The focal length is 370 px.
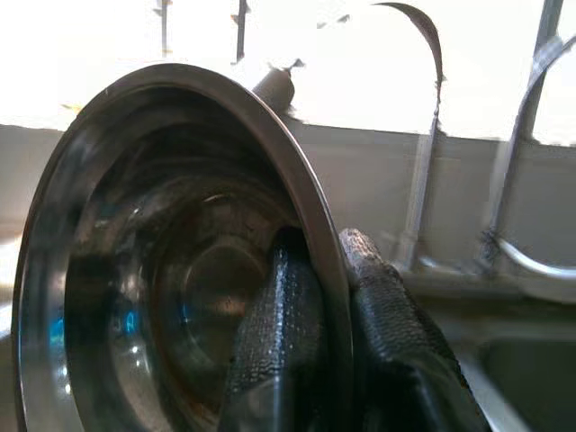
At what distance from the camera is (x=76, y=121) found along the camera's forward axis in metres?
0.126

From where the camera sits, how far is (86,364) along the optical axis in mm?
152

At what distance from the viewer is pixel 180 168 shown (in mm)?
141

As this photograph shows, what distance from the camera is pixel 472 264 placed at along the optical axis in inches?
16.15

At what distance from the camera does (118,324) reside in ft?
0.515

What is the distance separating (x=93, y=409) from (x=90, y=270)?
5.6 centimetres

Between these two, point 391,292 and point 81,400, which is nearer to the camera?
point 391,292

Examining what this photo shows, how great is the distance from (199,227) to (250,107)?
0.261 ft

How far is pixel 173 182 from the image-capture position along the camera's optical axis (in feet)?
0.479

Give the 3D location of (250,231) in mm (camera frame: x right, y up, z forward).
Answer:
(-15, -7, 135)

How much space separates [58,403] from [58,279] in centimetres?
4.9

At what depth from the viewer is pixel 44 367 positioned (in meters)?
0.146

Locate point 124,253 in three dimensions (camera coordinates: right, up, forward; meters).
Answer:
(-0.072, -0.018, 0.157)

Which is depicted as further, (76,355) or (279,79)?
(279,79)

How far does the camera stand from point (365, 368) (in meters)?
0.061

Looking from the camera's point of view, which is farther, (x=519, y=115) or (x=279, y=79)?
(x=519, y=115)

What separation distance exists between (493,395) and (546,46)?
0.349 metres

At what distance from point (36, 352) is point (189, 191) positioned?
0.296 feet

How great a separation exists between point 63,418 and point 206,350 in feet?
0.198

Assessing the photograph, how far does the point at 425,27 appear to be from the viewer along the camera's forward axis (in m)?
0.363

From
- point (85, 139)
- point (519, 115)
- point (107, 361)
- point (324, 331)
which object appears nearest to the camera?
point (324, 331)

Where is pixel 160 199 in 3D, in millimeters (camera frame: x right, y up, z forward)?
(-54, 5, 151)

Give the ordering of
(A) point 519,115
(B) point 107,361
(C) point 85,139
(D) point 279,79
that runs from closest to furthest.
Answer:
(C) point 85,139
(B) point 107,361
(D) point 279,79
(A) point 519,115
